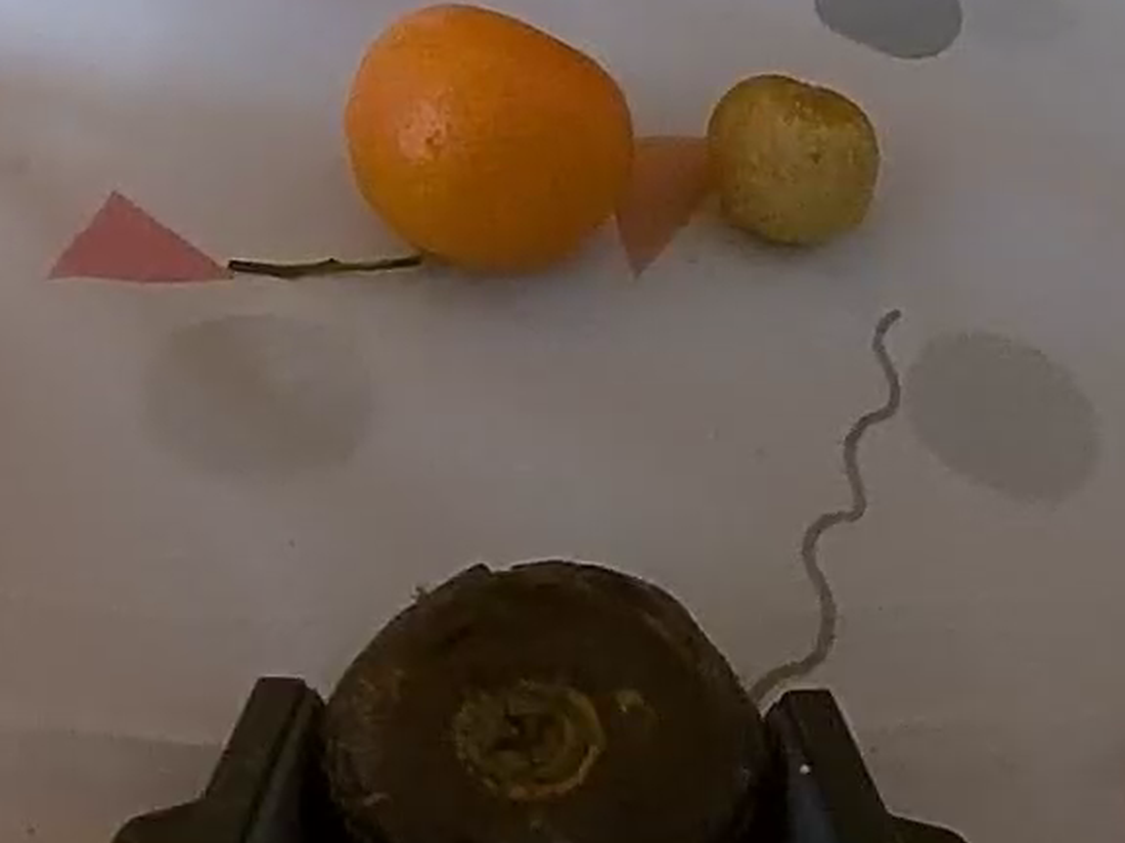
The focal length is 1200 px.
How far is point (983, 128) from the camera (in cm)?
20.7
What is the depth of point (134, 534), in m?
0.135
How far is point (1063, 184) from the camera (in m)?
0.197
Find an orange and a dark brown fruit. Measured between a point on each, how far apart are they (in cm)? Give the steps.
Orange: pixel (488, 135), depth ≈ 15.3 cm
Dark brown fruit: pixel (542, 754), depth ≈ 10.1 cm
Offset in the image plane ≈ 6.5 cm
Depth offset = 15.3 − 10.1 = 5.2 cm
Total distance = √(offset in the image plane² + depth offset²) = √(6.5² + 5.2²) = 8.3 cm
